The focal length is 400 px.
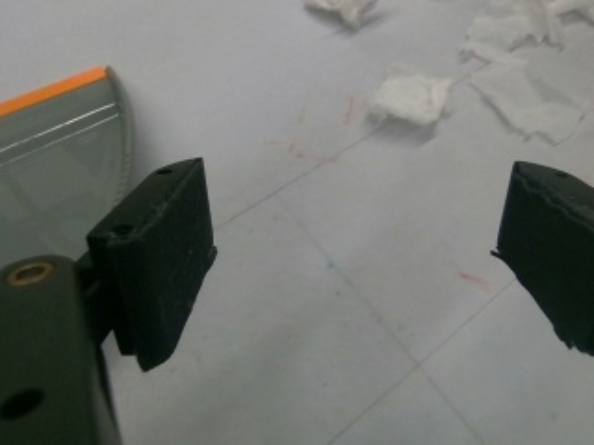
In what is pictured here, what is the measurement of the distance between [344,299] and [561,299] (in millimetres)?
85

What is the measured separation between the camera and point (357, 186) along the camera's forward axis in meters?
0.181

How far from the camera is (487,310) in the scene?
0.489ft

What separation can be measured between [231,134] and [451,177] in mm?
107

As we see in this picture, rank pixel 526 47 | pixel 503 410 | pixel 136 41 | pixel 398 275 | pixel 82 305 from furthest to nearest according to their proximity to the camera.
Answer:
pixel 136 41 > pixel 526 47 > pixel 398 275 > pixel 503 410 > pixel 82 305

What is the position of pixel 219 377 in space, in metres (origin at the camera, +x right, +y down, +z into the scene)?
(-0.027, 0.055, 0.145)

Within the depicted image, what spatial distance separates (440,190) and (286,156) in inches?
2.87

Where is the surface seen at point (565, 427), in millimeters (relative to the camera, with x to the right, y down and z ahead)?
(91, 69, 128)

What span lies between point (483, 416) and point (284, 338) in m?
0.074

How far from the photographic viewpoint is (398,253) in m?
0.164

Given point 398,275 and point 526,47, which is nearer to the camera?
point 398,275

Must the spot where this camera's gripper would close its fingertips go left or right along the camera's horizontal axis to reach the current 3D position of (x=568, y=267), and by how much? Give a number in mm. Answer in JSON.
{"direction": "right", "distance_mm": 42}

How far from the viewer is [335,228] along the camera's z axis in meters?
0.171

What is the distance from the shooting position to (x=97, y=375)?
0.058m

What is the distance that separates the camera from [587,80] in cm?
20.1

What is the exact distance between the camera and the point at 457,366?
5.53 inches

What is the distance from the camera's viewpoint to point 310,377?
0.469 ft

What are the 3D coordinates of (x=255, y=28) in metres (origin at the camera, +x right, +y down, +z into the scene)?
(-0.024, -0.114, 0.238)

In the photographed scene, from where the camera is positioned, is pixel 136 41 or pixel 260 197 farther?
pixel 136 41

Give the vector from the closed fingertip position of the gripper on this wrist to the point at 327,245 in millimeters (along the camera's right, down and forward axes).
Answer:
(-1, 14, 61)

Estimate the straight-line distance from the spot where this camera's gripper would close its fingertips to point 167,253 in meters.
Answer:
0.047

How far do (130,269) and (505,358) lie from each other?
131 millimetres

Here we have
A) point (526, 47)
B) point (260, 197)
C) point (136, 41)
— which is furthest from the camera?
point (136, 41)

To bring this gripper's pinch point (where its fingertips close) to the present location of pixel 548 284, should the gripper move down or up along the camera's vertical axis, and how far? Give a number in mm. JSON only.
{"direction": "down", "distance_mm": 19}

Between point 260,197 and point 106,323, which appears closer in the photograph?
point 106,323

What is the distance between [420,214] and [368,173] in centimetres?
3.1

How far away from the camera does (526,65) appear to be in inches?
8.21
